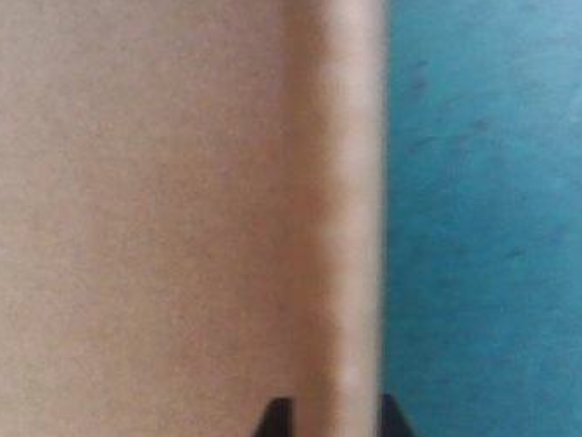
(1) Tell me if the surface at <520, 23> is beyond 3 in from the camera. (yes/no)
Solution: Yes
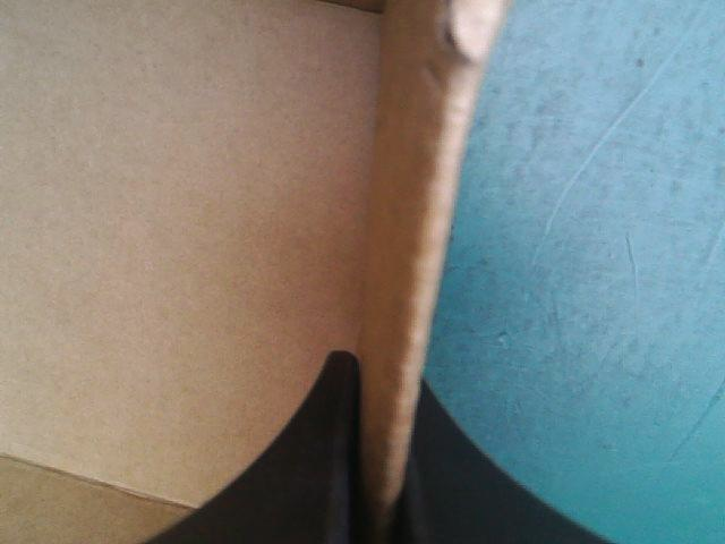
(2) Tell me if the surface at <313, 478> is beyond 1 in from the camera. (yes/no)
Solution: Yes
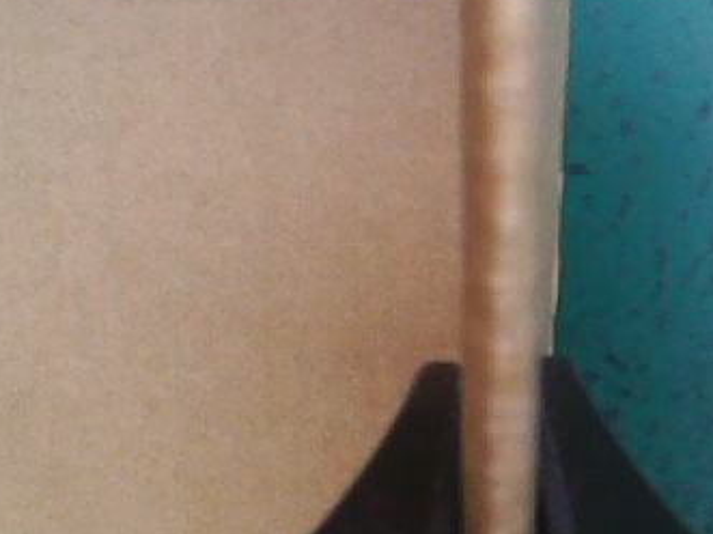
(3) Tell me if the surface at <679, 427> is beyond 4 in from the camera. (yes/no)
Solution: Yes
